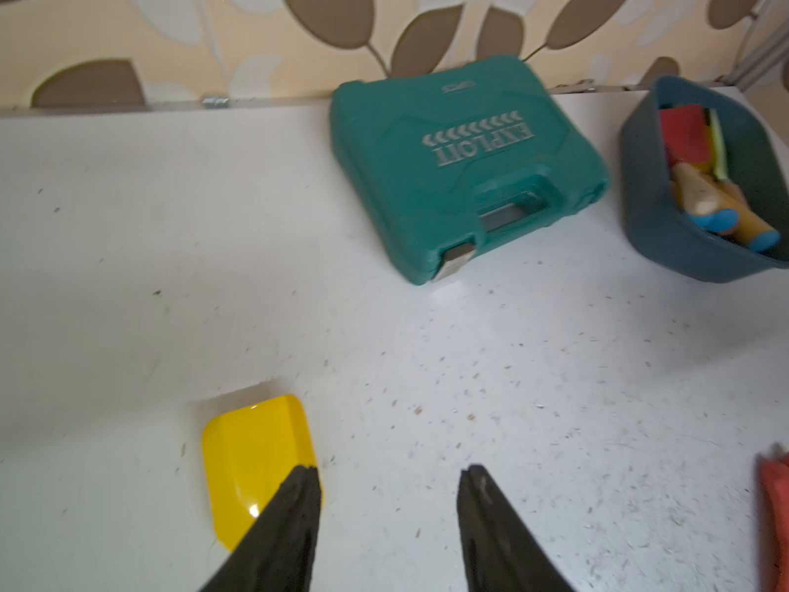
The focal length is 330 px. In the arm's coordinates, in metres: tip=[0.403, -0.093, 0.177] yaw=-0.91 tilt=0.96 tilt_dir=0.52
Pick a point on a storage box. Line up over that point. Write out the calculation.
Storage box: at (645, 215)
Where the gripper would land: (345, 479)
Offset right in the image: about 0.305 m
Offset up in the image: about 0.237 m
Image right, in the arm's axes = (cos(yaw), sin(yaw)) = (cos(-0.91), sin(-0.91)) = (0.614, -0.790)
Image up, in the arm's axes = (-sin(yaw), cos(yaw)) = (0.790, 0.614)
Move = offset right * image right + offset up * image up = 0.305 * (0.614, -0.790) + 0.237 * (0.790, 0.614) = (0.374, -0.095) m
Goal = tip + move = (0.403, -0.093) + (0.374, -0.095) = (0.777, -0.188) m
Length of the move = sqrt(0.374^2 + (-0.095)^2) = 0.386 m
Lined up before the move (within 0.02 m)? 0.386 >= 0.02, so no
